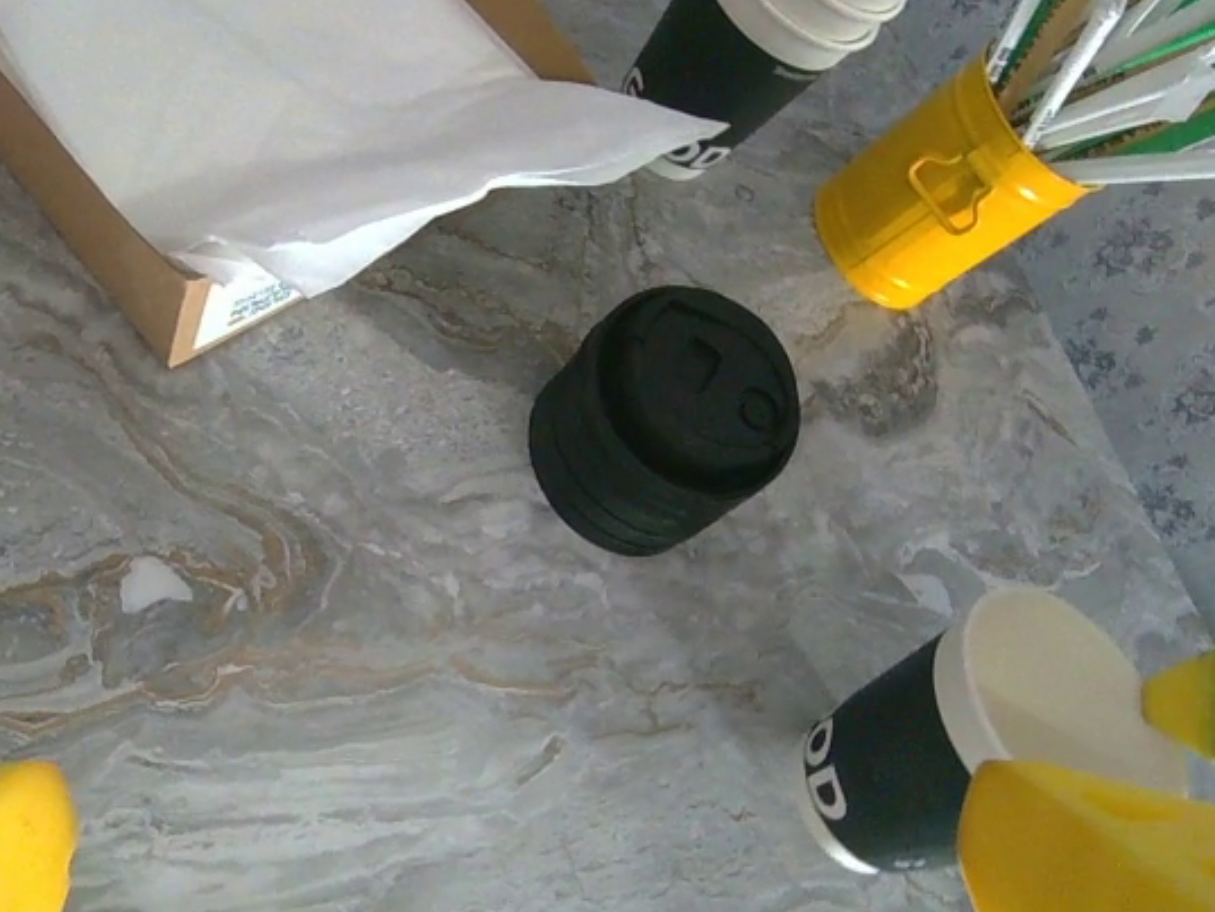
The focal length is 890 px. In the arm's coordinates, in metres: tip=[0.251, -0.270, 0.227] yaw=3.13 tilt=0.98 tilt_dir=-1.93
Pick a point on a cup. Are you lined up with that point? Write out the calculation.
Cup: at (1021, 682)
Going straight down, the gripper lands at: (199, 871)
Gap right in the picture ~ 0.227 m
Gap up in the picture ~ 0.055 m
Picture right, in the arm's axes = (cos(yaw), sin(yaw)) = (cos(3.13), sin(3.13)) = (-1.000, 0.012)
Picture up, in the arm's axes = (-sin(yaw), cos(yaw)) = (-0.012, -1.000)
Move = gap right * picture right + gap up * picture up = 0.227 * (-1.000, 0.012) + 0.055 * (-0.012, -1.000) = (-0.228, -0.052) m
New position = tip + move = (0.251, -0.270) + (-0.228, -0.052) = (0.023, -0.322) m
Distance to move = sqrt((-0.228)**2 + (-0.052)**2) = 0.234 m
Lined up (within 0.02 m)? 0.234 >= 0.02, so no
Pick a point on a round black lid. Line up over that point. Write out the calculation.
Round black lid: at (695, 372)
Going straight down, the gripper lands at: (199, 871)
Gap right in the picture ~ 0.142 m
Gap up in the picture ~ 0.170 m
Picture right, in the arm's axes = (cos(yaw), sin(yaw)) = (cos(3.13), sin(3.13)) = (-1.000, 0.012)
Picture up, in the arm's axes = (-sin(yaw), cos(yaw)) = (-0.012, -1.000)
Move = gap right * picture right + gap up * picture up = 0.142 * (-1.000, 0.012) + 0.170 * (-0.012, -1.000) = (-0.144, -0.168) m
New position = tip + move = (0.251, -0.270) + (-0.144, -0.168) = (0.107, -0.438) m
Distance to move = sqrt((-0.144)**2 + (-0.168)**2) = 0.221 m
Lined up before the move (within 0.02 m)? 0.221 >= 0.02, so no
